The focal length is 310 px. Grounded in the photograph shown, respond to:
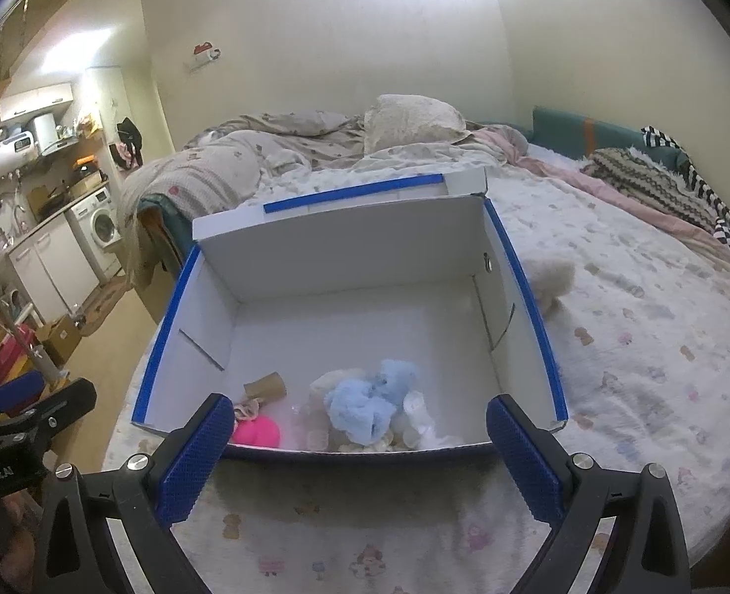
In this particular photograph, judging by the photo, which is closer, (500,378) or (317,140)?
(500,378)

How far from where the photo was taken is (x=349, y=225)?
0.32 metres

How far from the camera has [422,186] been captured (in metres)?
0.51

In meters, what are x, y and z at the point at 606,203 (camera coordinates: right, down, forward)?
(0.669, -0.268, 0.621)

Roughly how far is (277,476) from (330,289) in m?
0.24

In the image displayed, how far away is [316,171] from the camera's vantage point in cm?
117.7

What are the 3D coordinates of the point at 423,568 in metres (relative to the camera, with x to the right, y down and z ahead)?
(0.046, 0.211, 0.165)

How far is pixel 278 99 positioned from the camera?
1.40 m

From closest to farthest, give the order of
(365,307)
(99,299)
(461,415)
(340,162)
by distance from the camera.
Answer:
(461,415), (365,307), (340,162), (99,299)

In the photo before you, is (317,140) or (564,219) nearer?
(564,219)

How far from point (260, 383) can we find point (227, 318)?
0.398ft

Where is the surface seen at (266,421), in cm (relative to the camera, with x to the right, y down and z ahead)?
(-10.1, 12.6, 28.2)

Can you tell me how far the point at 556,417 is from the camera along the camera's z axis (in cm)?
15.4

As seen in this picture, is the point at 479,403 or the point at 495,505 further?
the point at 479,403

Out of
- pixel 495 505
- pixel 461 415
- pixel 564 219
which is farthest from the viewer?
pixel 564 219

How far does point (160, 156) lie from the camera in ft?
9.16

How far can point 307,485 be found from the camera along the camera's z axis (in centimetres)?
24.1

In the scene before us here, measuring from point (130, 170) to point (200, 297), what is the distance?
328.8 cm

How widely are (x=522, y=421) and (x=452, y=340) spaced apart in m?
0.25

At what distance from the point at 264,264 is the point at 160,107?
407.9 cm

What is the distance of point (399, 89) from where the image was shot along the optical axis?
1.43 metres

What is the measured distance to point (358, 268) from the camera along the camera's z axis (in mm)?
365

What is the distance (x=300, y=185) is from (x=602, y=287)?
0.95m
